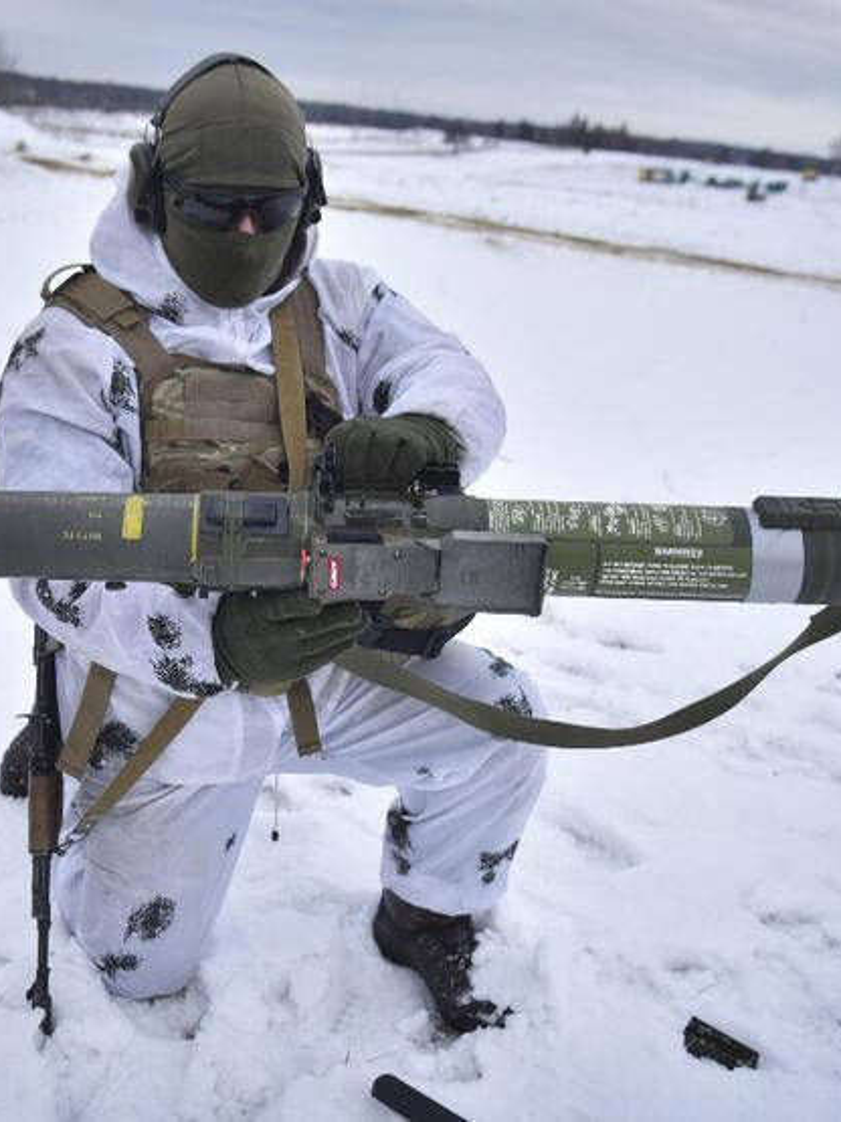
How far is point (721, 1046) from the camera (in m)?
2.320
